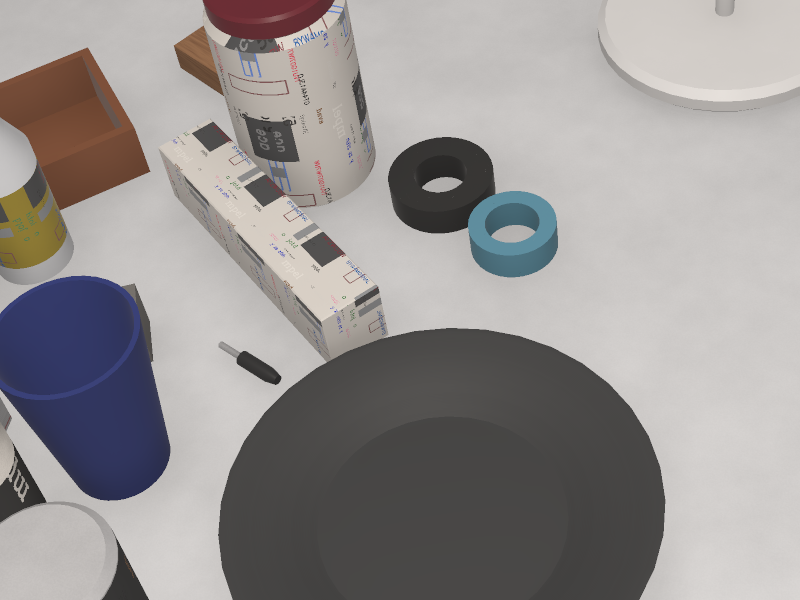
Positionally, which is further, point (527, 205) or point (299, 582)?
point (527, 205)

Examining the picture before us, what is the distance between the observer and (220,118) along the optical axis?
3.164ft

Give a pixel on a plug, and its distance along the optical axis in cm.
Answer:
[253,364], 81.1 cm

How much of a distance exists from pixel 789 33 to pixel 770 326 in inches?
9.00

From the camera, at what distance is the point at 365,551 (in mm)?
728

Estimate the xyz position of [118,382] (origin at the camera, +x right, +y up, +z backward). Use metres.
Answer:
(-0.136, -0.040, -0.699)

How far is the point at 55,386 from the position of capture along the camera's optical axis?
2.520 feet

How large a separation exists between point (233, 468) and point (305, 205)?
20.3 centimetres

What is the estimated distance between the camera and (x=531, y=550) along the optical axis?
2.349 feet

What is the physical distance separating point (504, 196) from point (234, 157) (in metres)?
0.17

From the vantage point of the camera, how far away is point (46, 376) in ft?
2.50

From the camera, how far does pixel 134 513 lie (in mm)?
766

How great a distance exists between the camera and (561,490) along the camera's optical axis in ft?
2.42

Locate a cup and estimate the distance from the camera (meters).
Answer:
(71,353), 0.765 meters

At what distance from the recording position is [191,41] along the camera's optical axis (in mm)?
989

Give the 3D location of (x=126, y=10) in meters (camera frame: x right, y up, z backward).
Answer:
(-0.200, 0.212, -1.056)

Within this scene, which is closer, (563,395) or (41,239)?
(563,395)

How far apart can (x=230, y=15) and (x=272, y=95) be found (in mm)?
54
